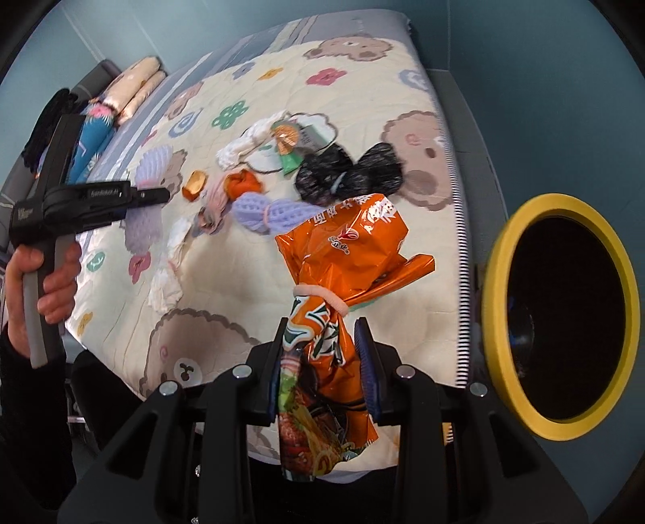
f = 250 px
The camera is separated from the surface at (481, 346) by 7.4 inches.
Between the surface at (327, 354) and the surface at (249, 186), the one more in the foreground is the surface at (327, 354).
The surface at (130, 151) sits 28.7 inches from the camera.
